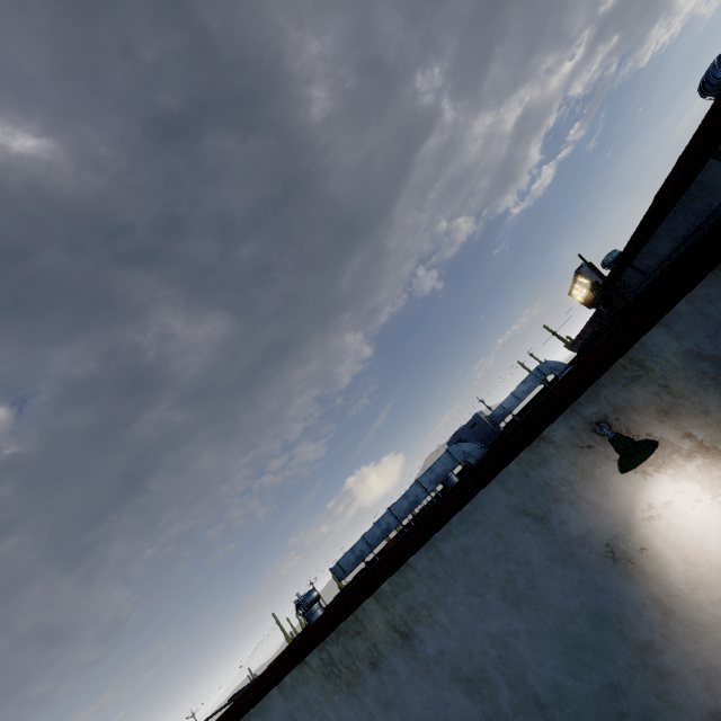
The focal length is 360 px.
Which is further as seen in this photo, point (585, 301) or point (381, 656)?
point (585, 301)

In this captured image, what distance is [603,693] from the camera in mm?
3922

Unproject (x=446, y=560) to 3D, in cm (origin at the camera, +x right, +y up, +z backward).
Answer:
(113, -263, -474)

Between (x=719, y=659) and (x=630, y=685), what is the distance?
0.88m

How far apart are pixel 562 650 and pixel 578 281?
18434 mm

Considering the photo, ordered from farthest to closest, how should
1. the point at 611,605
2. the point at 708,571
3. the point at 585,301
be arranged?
the point at 585,301, the point at 611,605, the point at 708,571

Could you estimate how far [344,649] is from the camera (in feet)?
17.5

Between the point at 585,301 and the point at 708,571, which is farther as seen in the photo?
the point at 585,301

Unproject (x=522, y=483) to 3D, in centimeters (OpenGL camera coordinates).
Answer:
(197, -150, -439)

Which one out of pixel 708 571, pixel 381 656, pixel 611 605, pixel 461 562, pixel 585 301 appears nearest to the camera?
pixel 708 571

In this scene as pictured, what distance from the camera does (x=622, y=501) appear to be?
12.9 feet

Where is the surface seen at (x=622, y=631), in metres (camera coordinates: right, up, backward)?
(2.82, -2.91, -3.88)

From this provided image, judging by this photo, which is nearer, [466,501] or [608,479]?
[608,479]

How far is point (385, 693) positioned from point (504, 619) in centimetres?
212

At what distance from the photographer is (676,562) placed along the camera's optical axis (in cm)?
371

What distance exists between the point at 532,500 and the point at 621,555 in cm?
98

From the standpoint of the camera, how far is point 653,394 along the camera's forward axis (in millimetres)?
3869

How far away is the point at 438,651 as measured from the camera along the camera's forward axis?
186 inches

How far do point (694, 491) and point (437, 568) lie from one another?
299 centimetres

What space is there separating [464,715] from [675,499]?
3.69m

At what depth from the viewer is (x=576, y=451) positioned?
4.16m

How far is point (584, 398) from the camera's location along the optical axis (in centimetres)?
415

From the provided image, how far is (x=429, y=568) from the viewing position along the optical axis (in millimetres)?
4828
